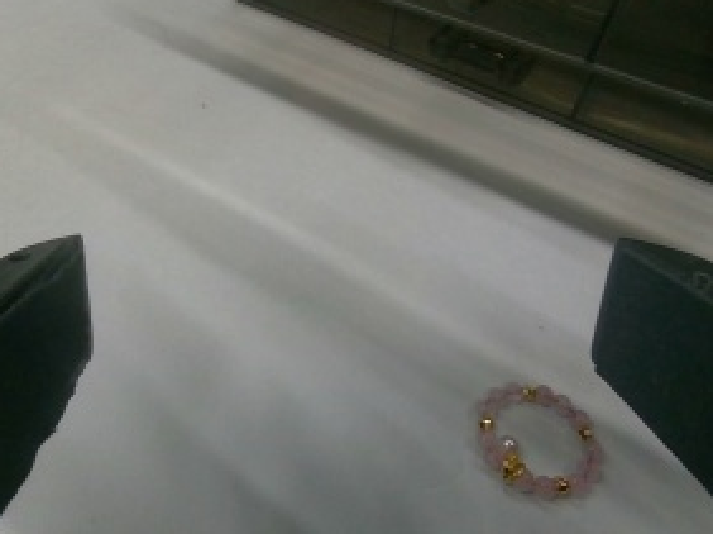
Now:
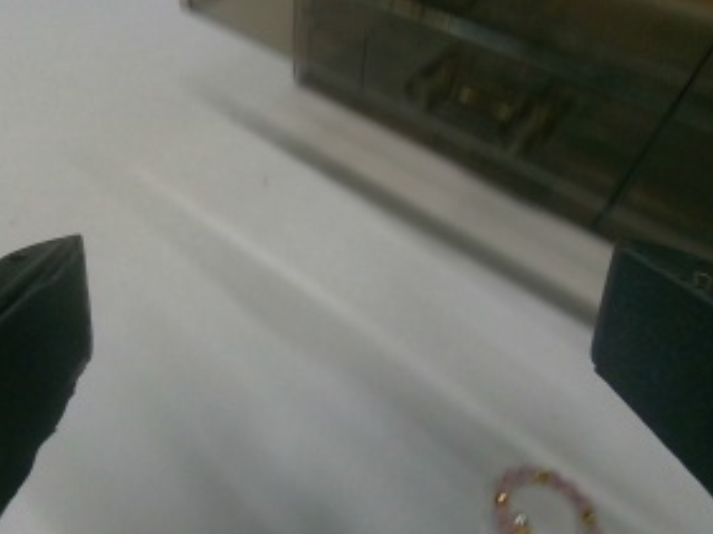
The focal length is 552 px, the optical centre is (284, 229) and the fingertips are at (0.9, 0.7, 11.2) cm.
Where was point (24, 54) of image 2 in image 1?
out of view
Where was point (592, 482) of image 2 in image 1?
[586, 392]
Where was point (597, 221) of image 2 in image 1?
[573, 115]
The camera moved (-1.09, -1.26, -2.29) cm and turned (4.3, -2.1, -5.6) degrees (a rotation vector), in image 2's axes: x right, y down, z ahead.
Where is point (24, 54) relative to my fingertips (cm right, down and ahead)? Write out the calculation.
Match in image 1: out of view, so can't triangulate
Depth by eye ~ 29.8 cm
Right of the camera ~ -14.2 cm
Down from the camera ~ -9.5 cm
From the fingertips = (right, down, depth) - fingertips = (-14.2, -9.5, 29.8) - (0.9, 0.7, 11.2) = (-15.1, -10.2, 18.6) cm
Is that point where the fingertips would close? no
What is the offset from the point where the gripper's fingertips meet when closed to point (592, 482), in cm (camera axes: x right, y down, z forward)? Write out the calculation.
Match in image 1: (586, 392)
Lens distortion: small
With the camera's turn undone = (586, 392) rotated by (-4.3, 2.1, 5.6) degrees = (601, 474)
Disparity in x = 601 - 592 = 9 px, too small to triangulate
Depth by eye ~ 15.3 cm
Right of the camera = (x - centre x) * depth / focal length = (592 - 284) * 15.3 / 552 = 8.5 cm
Down from the camera = (y - centre y) * depth / focal length = (482 - 229) * 15.3 / 552 = 7.0 cm
From the fingertips = (right, down, depth) - fingertips = (8.5, 7.0, 15.3) - (0.9, 0.7, 11.2) = (7.6, 6.3, 4.1) cm
Is that point where the fingertips would close? no
